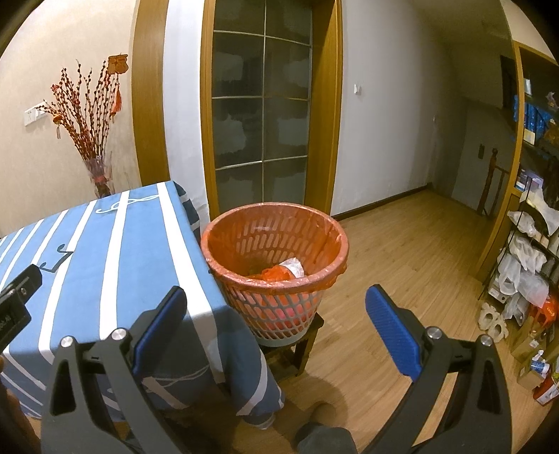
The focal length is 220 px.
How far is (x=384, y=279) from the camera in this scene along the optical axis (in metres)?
1.326

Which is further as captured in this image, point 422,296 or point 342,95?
point 342,95

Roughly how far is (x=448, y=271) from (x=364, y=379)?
47.67 inches

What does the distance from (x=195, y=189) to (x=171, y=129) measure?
1.217ft

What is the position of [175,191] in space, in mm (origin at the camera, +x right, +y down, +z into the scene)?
(-307, -106, 583)

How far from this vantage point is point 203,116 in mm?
980

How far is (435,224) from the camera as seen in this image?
2067 millimetres

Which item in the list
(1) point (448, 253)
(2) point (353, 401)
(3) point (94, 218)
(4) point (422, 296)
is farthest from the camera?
(1) point (448, 253)

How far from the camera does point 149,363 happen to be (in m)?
0.064

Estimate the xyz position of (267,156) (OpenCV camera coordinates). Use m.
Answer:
(-0.093, -0.549, 1.640)

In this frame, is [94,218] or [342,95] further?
[342,95]

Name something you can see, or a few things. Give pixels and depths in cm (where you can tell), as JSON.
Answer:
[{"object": "wooden floor", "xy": [402, 252], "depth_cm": 160.1}, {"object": "glass door", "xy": [261, 114]}, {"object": "tablecloth", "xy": [101, 252], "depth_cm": 31.6}, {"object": "perforated waste basket", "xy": [275, 259]}]

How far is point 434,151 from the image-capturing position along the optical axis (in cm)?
278.0

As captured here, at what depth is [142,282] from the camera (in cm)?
26.7

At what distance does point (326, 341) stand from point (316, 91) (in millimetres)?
1736

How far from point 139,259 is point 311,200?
5.726ft

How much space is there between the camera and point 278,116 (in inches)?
60.13

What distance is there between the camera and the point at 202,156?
1.087 metres
